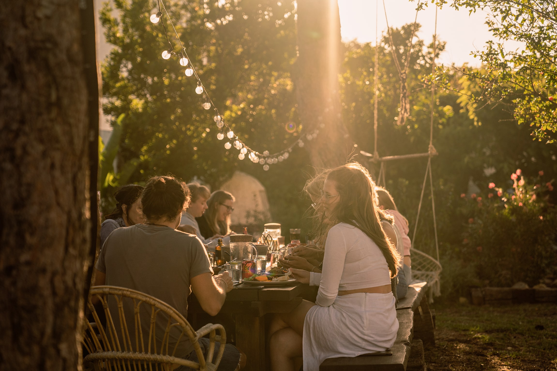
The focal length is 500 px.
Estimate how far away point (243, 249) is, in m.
3.904
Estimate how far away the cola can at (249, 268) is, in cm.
357.4
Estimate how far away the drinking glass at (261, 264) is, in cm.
397.5
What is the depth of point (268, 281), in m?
3.375
